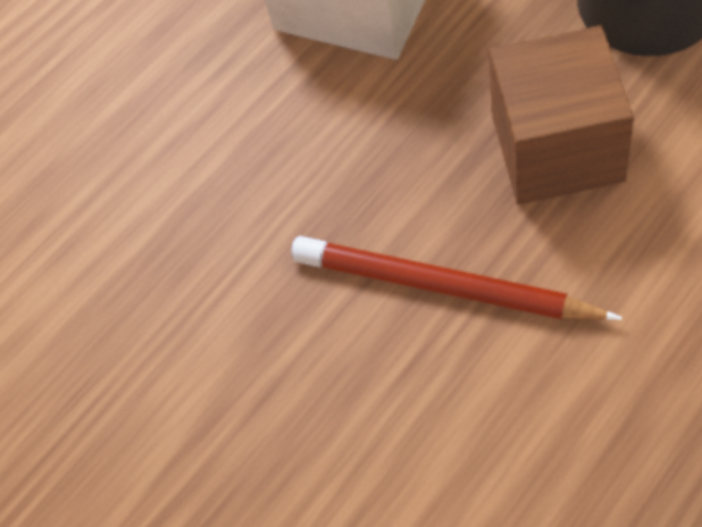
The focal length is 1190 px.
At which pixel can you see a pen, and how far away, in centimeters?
(443, 281), 43.1 centimeters

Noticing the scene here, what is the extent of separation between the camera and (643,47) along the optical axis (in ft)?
1.55

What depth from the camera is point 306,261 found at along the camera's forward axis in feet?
1.46

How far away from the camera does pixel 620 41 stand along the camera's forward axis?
476 mm

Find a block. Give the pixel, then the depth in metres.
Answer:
(559, 115), 0.418 metres

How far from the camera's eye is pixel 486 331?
0.43m

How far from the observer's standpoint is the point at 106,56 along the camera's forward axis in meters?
0.52

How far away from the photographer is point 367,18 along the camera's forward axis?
476 mm
